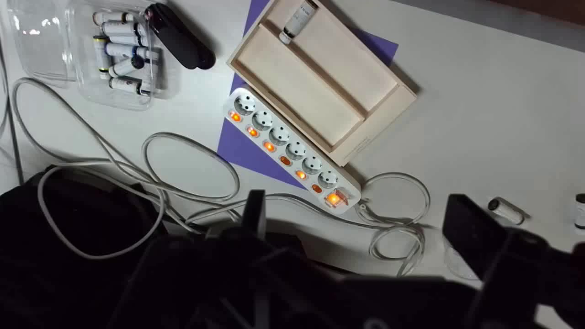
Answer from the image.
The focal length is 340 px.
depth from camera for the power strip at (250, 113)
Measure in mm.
approx. 621 millimeters
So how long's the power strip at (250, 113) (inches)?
approx. 12.3 inches
